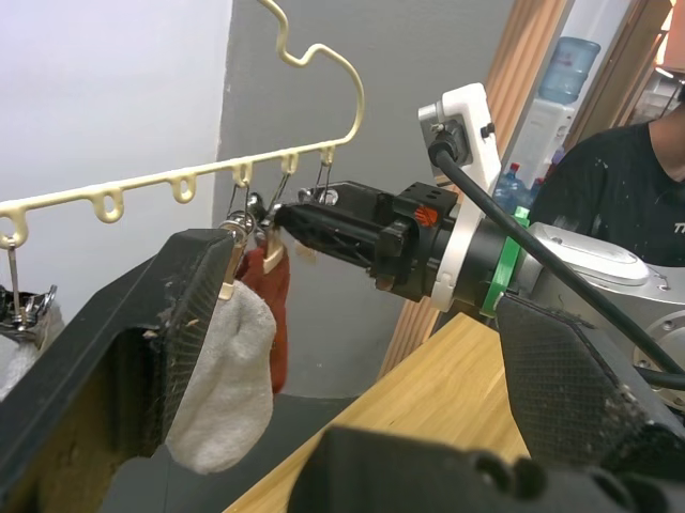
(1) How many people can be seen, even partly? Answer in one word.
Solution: One
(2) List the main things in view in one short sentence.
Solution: There is a pale yellow hanger with clips, white and red socks, black gripper fingers, a robot arm, a wooden table, a water dispenser and part of a person.
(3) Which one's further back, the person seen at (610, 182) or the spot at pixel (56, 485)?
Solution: person seen at (610, 182)
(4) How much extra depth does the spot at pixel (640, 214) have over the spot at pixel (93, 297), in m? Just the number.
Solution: 0.827
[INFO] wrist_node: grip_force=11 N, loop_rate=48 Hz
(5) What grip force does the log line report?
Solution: 11 N
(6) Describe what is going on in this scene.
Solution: A robot arm with a black gripper is reaching in at a pale yellow hanger, where socks hang near its metal clips. Dark gripper fingers frame the view in the foreground. Behind them are a grey wall, a wooden tabletop, a water dispenser and part of a person in a black shirt.
